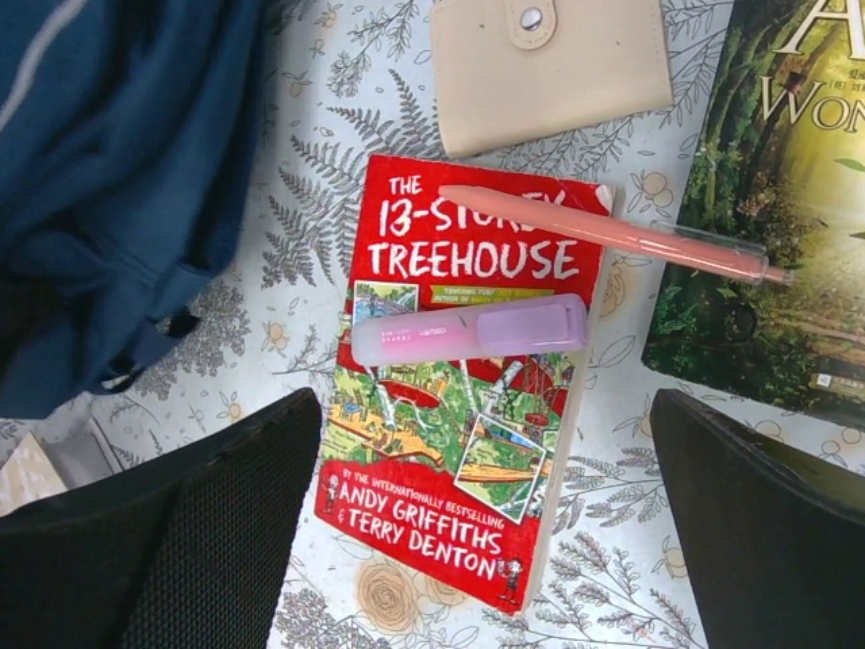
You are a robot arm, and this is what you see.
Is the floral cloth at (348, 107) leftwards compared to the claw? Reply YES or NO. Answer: YES
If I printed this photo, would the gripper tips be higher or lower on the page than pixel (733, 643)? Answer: higher
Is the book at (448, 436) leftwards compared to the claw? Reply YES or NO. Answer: YES
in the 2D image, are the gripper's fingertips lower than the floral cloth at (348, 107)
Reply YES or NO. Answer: YES
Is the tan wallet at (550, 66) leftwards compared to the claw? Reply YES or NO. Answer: NO
